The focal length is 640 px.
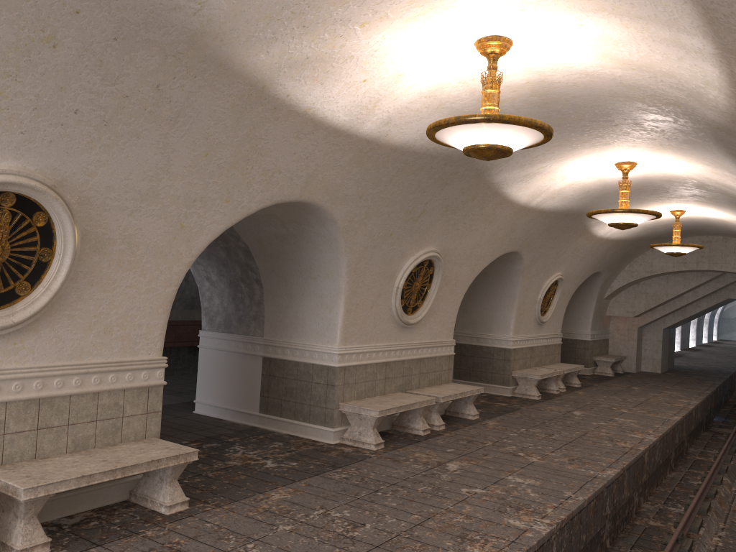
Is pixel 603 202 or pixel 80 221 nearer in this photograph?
pixel 80 221

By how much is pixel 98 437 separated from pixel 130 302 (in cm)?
116

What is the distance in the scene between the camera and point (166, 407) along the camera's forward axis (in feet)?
32.0

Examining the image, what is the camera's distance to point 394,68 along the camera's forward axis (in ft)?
17.9

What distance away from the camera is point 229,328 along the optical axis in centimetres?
922

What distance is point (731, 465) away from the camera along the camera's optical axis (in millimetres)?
12532

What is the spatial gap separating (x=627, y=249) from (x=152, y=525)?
14456 millimetres

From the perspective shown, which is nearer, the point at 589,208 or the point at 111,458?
the point at 111,458

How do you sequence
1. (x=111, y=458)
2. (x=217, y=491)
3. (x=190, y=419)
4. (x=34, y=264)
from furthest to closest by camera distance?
(x=190, y=419) > (x=217, y=491) > (x=111, y=458) > (x=34, y=264)

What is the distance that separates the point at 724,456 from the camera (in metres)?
12.8

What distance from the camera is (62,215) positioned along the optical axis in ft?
15.3

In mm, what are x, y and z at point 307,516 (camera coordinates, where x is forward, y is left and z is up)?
(5432, 511, -2049)

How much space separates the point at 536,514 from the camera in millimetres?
5835

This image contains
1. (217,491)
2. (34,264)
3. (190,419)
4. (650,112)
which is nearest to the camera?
(34,264)

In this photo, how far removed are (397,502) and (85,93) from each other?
4306mm

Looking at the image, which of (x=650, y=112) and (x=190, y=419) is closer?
(x=650, y=112)

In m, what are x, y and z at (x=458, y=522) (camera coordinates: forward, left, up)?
(5.51, -0.78, -2.13)

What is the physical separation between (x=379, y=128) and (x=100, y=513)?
169 inches

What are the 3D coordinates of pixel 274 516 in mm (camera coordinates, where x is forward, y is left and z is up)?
(5384, 792, -2031)

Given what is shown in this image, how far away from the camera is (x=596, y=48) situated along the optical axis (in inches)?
195

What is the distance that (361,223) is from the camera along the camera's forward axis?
764 cm

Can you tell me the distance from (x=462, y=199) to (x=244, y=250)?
10.1 ft

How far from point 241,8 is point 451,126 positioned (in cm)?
172
